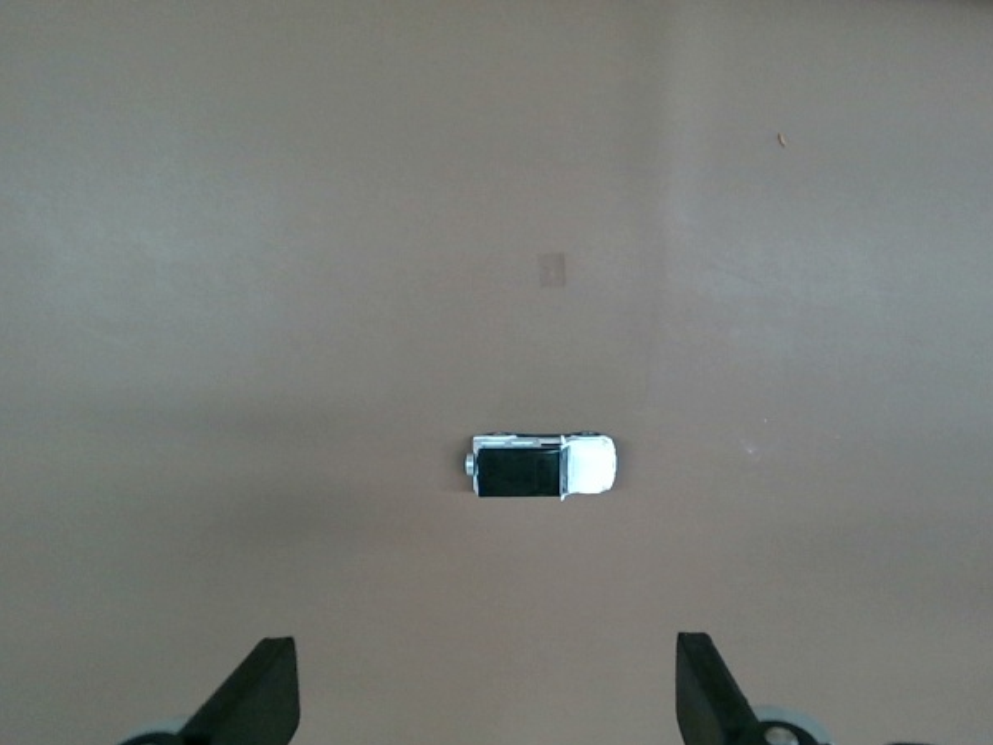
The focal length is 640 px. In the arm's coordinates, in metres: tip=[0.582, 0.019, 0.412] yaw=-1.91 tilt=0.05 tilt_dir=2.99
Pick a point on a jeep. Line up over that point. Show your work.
Jeep: at (545, 467)
Where the gripper would land: (516, 410)
Error right in the image ≈ 0.024 m
Error up in the image ≈ -0.043 m
Image right, in the arm's axes = (cos(yaw), sin(yaw)) = (cos(-1.91), sin(-1.91)) = (-0.333, -0.943)
Image up, in the arm's axes = (-sin(yaw), cos(yaw)) = (0.943, -0.333)
Move = error right × image right + error up × image up = 0.024 × (-0.333, -0.943) + (-0.043) × (0.943, -0.333) = (-0.049, -0.008) m
Target = tip + move = (0.582, 0.019) + (-0.049, -0.008) = (0.533, 0.011) m
Length of the move = √((-0.049)² + (-0.008)²) = 0.050 m
Lined up before moving (within 0.02 m)? 0.050 ≥ 0.02, so no
